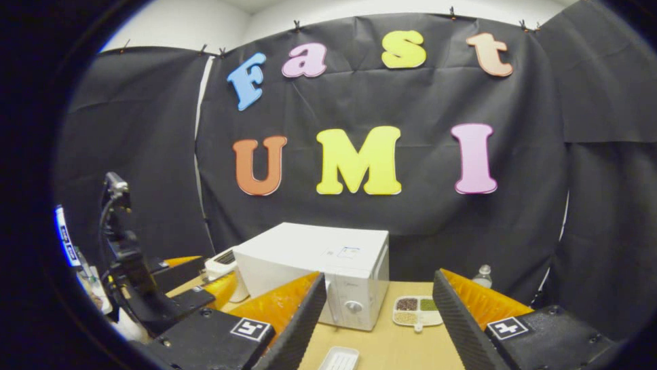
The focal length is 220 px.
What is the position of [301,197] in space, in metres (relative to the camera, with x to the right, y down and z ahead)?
(-0.124, 0.066, 0.990)

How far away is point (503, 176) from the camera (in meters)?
0.624

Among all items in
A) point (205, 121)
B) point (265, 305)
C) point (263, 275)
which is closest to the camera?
point (265, 305)

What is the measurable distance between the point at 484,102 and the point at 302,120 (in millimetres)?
788

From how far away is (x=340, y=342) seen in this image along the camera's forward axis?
0.426 m

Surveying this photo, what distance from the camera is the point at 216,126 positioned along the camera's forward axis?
1110 millimetres

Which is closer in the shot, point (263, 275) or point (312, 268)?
point (312, 268)

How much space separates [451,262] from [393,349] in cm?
52.7

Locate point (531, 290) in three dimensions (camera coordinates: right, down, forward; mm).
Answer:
(945, 595, 576)

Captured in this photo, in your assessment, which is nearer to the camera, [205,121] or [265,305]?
[265,305]

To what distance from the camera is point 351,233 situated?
0.692 metres

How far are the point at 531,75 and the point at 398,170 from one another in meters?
0.789

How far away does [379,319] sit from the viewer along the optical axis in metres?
0.502

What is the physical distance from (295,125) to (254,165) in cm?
30.5

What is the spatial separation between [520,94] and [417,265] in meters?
0.931

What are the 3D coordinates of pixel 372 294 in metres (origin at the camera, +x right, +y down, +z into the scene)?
(0.094, 0.300, 0.455)

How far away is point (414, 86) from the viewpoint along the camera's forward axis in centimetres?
75.5

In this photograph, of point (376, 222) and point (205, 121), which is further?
point (205, 121)

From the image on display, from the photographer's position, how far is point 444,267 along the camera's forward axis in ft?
2.473

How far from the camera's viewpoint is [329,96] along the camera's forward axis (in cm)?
90.3

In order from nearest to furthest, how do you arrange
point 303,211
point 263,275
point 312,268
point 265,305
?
1. point 265,305
2. point 312,268
3. point 263,275
4. point 303,211

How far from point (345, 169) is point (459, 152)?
0.466m

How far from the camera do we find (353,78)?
85.0cm
